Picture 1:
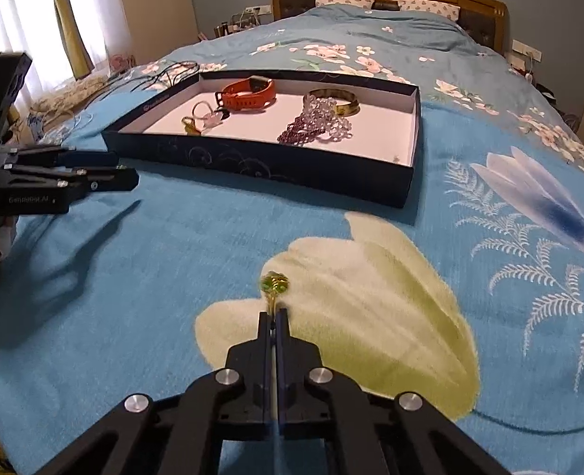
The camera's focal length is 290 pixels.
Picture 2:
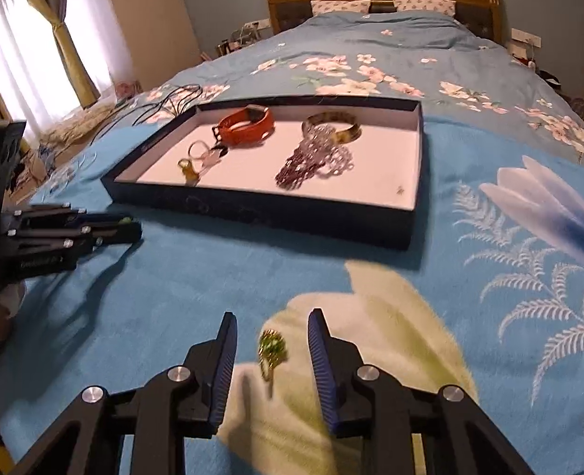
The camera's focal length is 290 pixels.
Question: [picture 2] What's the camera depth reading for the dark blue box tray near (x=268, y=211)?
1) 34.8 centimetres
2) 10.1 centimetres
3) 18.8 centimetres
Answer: 3

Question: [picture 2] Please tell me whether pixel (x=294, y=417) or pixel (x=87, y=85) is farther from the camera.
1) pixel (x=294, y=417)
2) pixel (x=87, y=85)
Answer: 2

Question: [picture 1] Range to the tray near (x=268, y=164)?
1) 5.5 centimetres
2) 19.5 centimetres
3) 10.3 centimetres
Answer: 2

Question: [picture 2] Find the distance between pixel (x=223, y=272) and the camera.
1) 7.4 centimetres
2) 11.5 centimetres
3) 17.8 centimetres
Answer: 3

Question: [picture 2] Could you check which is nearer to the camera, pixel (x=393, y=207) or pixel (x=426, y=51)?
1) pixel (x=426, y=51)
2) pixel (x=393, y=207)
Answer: 2

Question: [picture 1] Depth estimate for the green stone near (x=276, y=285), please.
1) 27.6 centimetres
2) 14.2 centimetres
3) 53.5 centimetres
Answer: 2

